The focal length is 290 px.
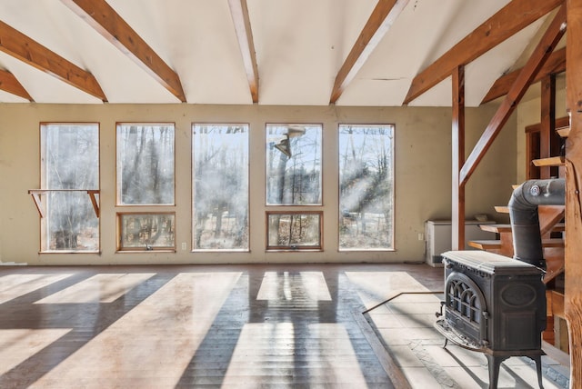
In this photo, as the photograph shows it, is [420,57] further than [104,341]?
Yes

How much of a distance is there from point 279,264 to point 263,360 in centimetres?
269

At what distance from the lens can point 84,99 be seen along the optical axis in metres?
4.81

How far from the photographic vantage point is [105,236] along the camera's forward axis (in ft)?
16.2

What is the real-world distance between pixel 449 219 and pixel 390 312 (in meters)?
2.78

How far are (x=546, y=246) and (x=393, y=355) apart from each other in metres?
1.69

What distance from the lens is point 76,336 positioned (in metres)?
2.59

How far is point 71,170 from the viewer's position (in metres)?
4.96

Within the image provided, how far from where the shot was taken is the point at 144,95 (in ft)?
15.6

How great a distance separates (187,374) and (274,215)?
318cm

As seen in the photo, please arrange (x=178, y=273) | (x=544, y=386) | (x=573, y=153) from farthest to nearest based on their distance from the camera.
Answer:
(x=178, y=273) > (x=544, y=386) > (x=573, y=153)

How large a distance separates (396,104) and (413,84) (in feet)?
1.67

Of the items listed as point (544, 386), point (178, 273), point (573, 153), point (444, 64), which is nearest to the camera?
point (573, 153)

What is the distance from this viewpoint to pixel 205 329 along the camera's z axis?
2.71 metres

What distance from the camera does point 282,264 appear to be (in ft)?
16.4

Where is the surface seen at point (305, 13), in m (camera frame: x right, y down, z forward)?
(0.17, -2.16, 3.51)

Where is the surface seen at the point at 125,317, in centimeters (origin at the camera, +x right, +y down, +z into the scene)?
(-167, 124, 296)

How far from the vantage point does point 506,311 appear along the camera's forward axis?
6.20 feet

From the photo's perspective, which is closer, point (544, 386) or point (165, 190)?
point (544, 386)

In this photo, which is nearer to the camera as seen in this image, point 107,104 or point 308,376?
point 308,376

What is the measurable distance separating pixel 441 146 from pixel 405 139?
65 cm

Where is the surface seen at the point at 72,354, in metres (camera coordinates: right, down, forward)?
(-1.72, 1.26, 2.32)

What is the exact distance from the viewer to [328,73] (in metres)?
4.35
